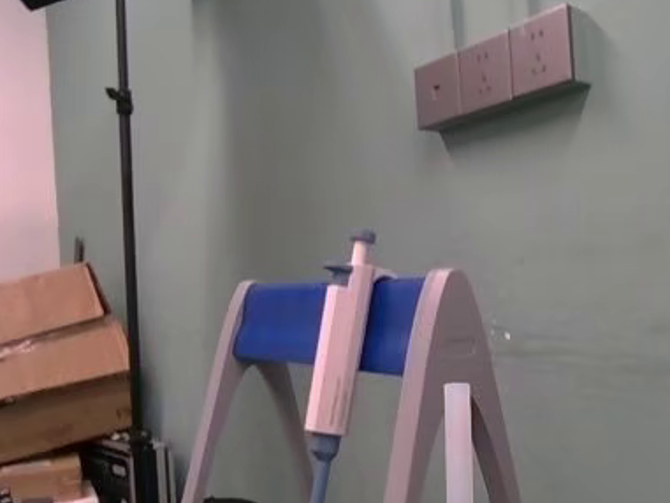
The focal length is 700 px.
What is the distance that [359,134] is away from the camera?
1.14 meters

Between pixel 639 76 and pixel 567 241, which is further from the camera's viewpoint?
pixel 567 241

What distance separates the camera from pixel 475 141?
931 millimetres

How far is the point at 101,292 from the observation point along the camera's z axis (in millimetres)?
1936

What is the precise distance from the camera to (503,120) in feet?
2.92

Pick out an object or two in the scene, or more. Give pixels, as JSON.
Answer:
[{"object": "rod", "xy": [459, 477]}]

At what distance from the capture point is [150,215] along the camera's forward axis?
191.1 centimetres

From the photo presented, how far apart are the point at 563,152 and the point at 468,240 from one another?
0.19 meters

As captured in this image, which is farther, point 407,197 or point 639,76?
point 407,197

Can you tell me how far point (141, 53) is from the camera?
192.9cm

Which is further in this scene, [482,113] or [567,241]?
[482,113]

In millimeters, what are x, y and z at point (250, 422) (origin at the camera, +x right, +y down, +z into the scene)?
(-179, 370, 1503)

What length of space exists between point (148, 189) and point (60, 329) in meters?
0.43

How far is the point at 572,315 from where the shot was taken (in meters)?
0.80

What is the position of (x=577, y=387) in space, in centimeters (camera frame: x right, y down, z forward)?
(28.9, 16.2, 79.1)

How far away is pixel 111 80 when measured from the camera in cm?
216.3

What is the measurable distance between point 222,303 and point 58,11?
5.119ft

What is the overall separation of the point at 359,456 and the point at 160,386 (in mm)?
874
